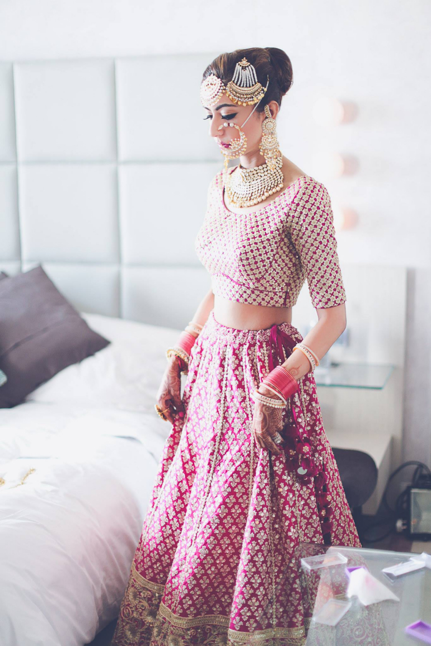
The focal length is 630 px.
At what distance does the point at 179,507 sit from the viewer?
4.63 feet

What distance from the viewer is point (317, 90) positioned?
237 cm

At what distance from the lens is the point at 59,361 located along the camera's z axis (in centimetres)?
232

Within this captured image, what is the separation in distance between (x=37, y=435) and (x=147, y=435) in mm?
340

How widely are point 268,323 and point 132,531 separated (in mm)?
703

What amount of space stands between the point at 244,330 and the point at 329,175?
121cm

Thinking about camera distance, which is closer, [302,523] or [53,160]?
[302,523]

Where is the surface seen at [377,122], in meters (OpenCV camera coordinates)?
(0.60, -0.74, 2.34)

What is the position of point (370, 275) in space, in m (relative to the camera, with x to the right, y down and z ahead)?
(0.59, -0.18, 2.40)

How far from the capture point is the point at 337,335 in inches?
51.6

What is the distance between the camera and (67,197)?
267 cm

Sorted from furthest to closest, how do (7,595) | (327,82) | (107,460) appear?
1. (327,82)
2. (107,460)
3. (7,595)

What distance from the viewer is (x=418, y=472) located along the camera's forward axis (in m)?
2.49

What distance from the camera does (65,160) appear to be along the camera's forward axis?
265 centimetres

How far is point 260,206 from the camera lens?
1.34 metres

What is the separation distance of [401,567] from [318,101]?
1.68m

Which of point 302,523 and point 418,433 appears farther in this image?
point 418,433

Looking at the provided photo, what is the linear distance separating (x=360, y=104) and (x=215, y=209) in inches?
46.1

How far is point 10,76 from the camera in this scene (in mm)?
2650

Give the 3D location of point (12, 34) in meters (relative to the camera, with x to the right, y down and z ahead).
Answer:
(-0.86, -1.22, 2.65)

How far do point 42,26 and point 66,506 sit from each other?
2.04 metres

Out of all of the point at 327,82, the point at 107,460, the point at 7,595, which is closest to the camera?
the point at 7,595

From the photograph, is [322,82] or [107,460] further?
[322,82]
